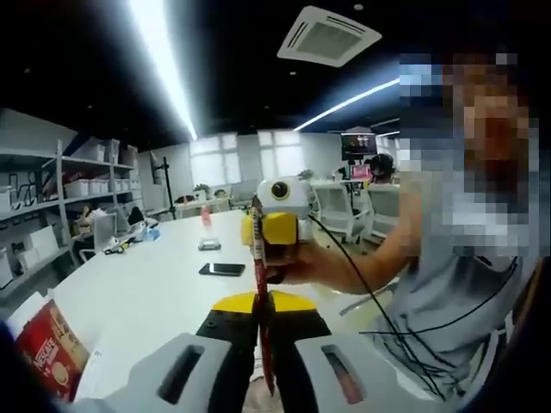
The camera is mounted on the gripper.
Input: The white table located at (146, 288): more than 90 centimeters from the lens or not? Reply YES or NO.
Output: NO
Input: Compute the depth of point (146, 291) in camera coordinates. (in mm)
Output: Roughly 471 millimeters
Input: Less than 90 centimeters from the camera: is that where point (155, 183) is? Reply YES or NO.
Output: NO
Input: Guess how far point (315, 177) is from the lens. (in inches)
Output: Roughly 204.6 inches
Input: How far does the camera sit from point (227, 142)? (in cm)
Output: Roughly 504.4 centimeters
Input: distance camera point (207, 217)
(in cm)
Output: Roughly 138.4 centimeters
